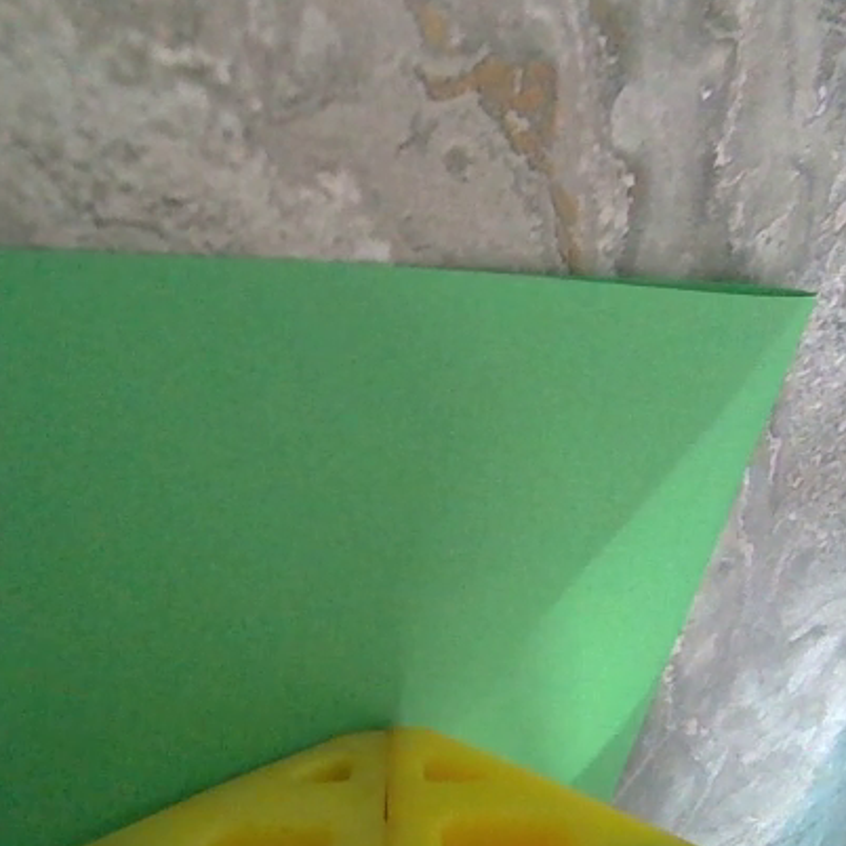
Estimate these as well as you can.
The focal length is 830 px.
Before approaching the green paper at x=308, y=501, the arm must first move 6 mm to the left and 39 mm up.
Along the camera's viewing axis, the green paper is 69 mm out.
